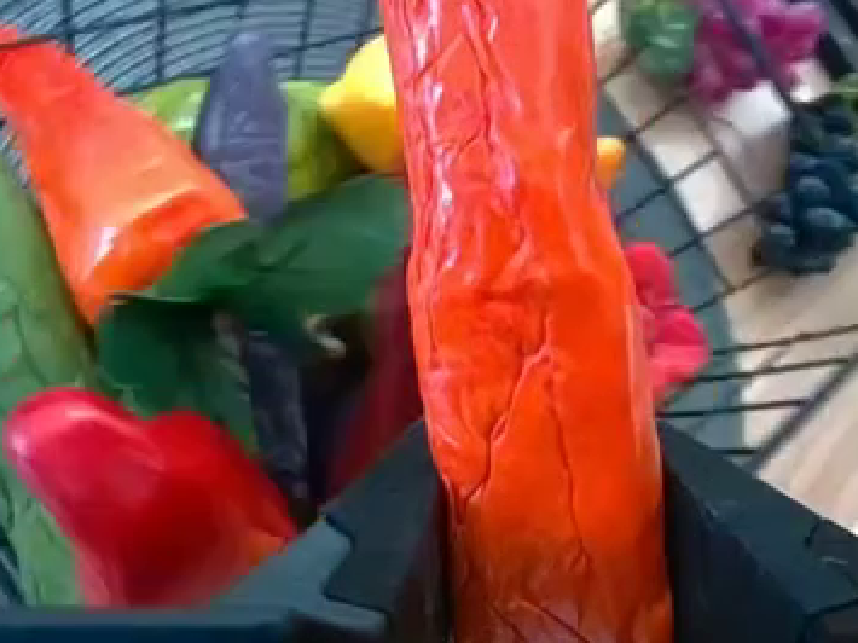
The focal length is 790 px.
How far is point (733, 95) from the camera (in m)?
0.468
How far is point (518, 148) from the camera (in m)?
0.083
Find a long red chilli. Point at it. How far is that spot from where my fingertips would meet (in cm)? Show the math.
Where the fingertips would meet: pixel (558, 459), depth ≈ 11.0 cm
Long red chilli: pixel (518, 291), depth ≈ 8.2 cm
Ahead = object depth − fingertip depth = 8.2 − 11.0 = -2.8 cm
Right of the fingertips ≈ -0.7 cm
Down from the fingertips ≈ -2.2 cm
Distance = √(ahead² + right² + down²) = √((-2.8)² + (-0.7)² + (-2.2)²) = 3.6 cm
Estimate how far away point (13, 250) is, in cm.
16.6
